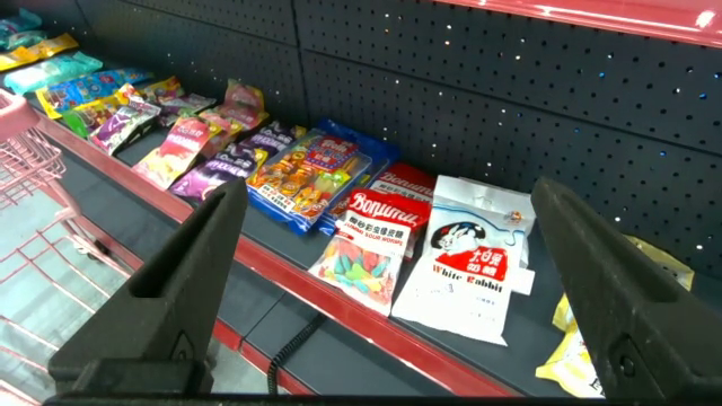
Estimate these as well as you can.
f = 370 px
> quick check: the point at [494, 175] or the point at [20, 317] closer to cam?
the point at [494, 175]
> So how far away from us is the point at [68, 26] in this picture (millimetres)?
~1110 mm
> In this picture, how far from the camera is the point at [610, 158] (millimetres)?
~497 mm
> What's the depth of the point at [320, 281] in this frame (millimetres)?
~520 mm
